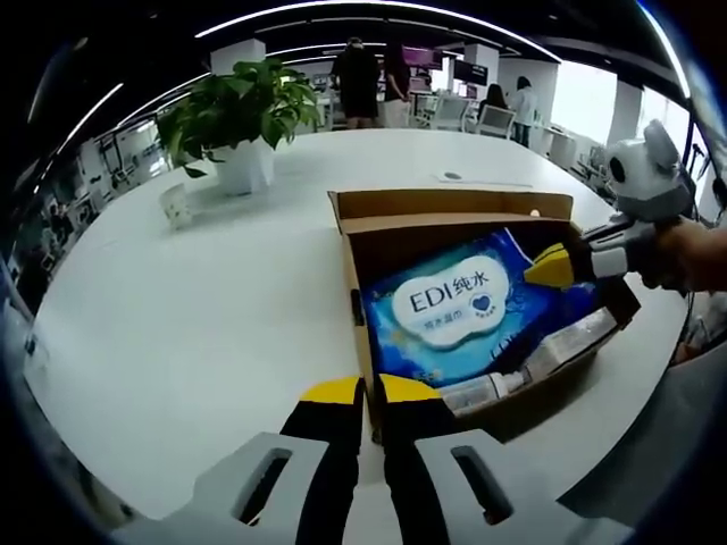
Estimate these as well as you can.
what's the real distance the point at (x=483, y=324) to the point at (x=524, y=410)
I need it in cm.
approx. 9.6 cm

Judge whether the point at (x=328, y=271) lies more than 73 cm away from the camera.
no

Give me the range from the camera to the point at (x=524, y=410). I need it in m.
approx. 0.156 m

